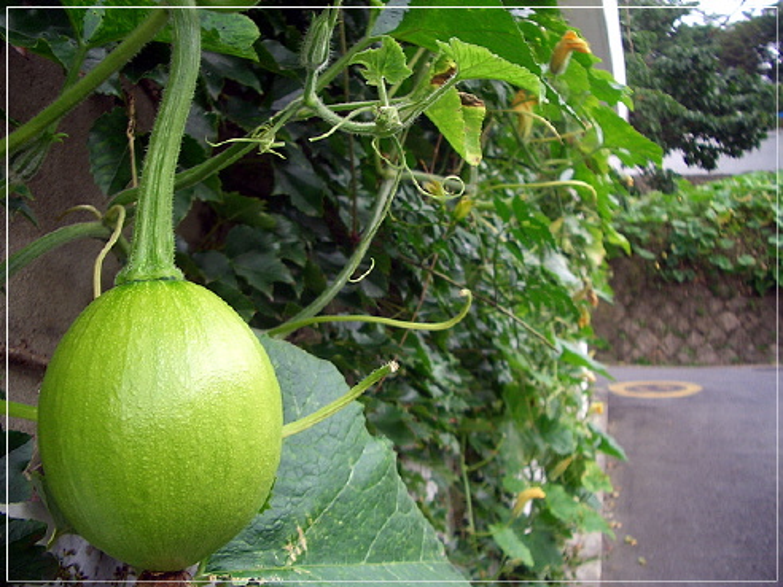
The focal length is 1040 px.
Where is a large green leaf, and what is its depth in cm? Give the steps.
Pixel: (333, 500)
Endpoints: (276, 341), (368, 583)
Apparent size = √((368 - 276)² + (583 - 341)²) = 259 px
True size ≈ 13.4 cm
Depth = focal length × true size / apparent size = 1040 × 13.4 / 259 = 53.8 cm
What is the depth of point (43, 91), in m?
0.58
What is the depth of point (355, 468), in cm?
54.9
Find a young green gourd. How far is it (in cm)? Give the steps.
Pixel: (158, 388)
Endpoints: (153, 570), (172, 11)
Apparent size = √((172 - 153)² + (570 - 11)²) = 559 px
True size ≈ 22.8 cm
Depth = focal length × true size / apparent size = 1040 × 22.8 / 559 = 42.4 cm
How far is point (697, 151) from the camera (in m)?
0.67
